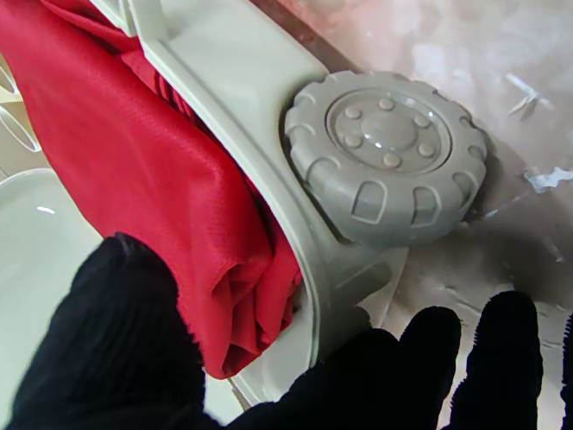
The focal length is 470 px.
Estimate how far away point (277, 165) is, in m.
0.114
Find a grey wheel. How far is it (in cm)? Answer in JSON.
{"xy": [386, 142], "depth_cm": 11.8}
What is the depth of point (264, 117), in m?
0.121
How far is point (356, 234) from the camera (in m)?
0.111
